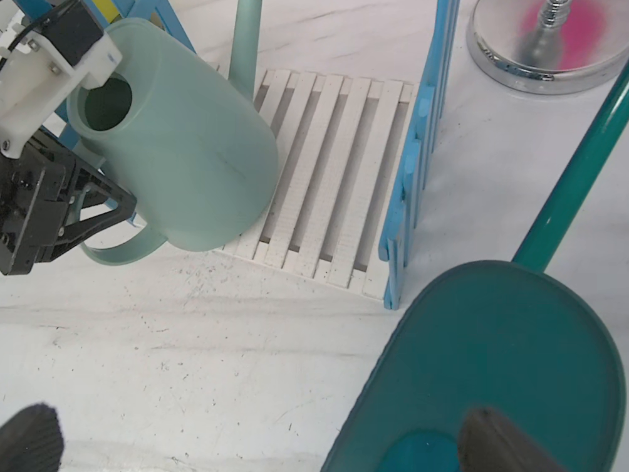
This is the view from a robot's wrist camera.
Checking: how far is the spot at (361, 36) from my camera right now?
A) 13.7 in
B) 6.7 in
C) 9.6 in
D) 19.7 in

D

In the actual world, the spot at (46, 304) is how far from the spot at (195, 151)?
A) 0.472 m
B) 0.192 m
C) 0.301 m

C

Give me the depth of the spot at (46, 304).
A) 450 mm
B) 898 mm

A

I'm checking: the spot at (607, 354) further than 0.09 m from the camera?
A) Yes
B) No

A

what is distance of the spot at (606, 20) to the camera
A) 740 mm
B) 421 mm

B

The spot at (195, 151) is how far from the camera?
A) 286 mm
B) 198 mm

A

